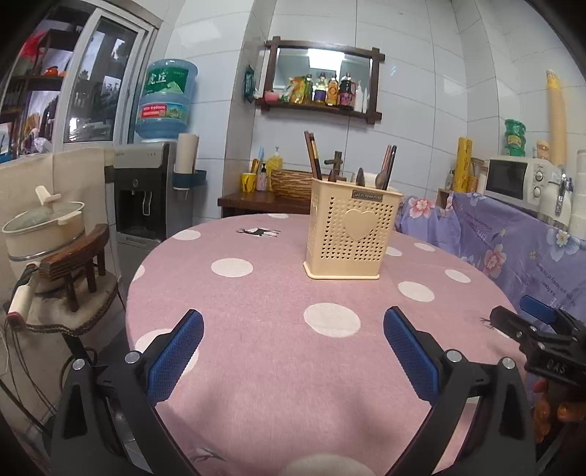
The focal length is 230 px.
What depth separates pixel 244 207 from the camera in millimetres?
975

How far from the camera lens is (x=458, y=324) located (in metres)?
0.25

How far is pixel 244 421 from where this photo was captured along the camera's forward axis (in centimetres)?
12.6

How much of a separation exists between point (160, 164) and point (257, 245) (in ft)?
1.94

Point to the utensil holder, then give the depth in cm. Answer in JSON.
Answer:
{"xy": [344, 227], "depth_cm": 33.2}

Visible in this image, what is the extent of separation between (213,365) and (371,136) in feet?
4.68

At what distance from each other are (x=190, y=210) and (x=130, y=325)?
0.95 metres

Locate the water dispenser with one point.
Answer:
[145, 190]

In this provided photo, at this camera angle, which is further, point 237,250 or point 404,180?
point 404,180

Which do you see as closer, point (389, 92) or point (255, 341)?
point (255, 341)

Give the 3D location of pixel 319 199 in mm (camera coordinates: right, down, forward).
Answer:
(37, -67, 316)

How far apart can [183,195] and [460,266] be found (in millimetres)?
1027

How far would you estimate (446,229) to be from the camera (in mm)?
884

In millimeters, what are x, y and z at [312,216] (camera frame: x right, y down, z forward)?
(31, -47, 354)

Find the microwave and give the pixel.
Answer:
[513,178]

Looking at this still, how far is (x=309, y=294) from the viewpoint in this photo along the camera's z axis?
0.31 m

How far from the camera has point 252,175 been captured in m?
1.21

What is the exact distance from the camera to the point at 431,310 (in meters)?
0.29

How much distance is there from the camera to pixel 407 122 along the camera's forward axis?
3.785 feet

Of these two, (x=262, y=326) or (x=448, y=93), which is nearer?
(x=262, y=326)

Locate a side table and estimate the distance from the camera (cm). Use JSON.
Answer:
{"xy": [249, 200], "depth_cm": 98.1}
